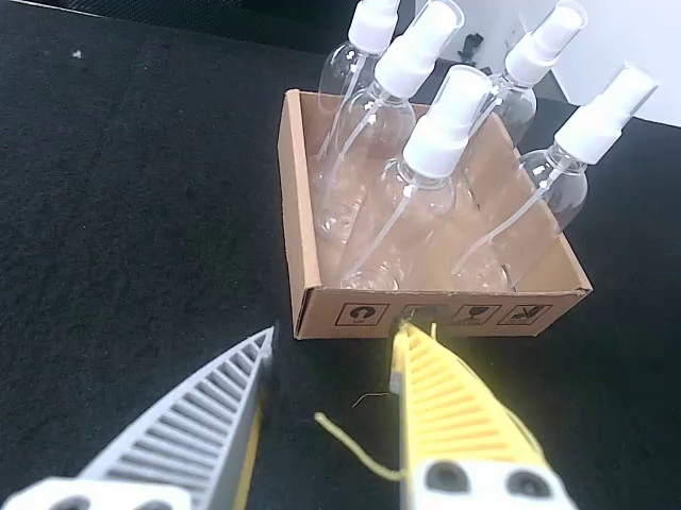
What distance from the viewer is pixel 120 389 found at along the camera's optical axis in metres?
0.234

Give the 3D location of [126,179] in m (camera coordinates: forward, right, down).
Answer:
(0.313, -0.131, -0.045)

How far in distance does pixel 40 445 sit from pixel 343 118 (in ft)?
0.724

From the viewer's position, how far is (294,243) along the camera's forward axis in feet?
0.884

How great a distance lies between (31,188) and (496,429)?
302mm

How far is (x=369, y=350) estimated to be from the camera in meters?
0.272

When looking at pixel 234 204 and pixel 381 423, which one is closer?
pixel 381 423

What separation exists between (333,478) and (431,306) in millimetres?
95

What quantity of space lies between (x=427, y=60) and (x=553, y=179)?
0.088m

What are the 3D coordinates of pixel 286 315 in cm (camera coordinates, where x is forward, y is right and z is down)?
(27.6, -2.4, 3.8)

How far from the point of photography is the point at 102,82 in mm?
364

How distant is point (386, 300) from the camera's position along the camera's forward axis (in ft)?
0.787

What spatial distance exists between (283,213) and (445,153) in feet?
0.465

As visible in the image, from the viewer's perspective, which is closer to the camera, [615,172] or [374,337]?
[374,337]

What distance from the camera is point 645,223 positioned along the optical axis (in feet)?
1.285

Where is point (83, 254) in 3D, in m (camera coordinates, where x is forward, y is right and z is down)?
(0.274, -0.139, 0.003)

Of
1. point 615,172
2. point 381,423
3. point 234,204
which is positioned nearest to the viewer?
point 381,423

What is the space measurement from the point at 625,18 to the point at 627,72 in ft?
3.499

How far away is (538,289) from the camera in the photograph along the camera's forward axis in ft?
0.959

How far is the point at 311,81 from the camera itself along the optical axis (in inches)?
16.51

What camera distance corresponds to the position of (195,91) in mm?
379

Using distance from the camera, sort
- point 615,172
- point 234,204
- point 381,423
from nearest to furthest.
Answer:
point 381,423 → point 234,204 → point 615,172
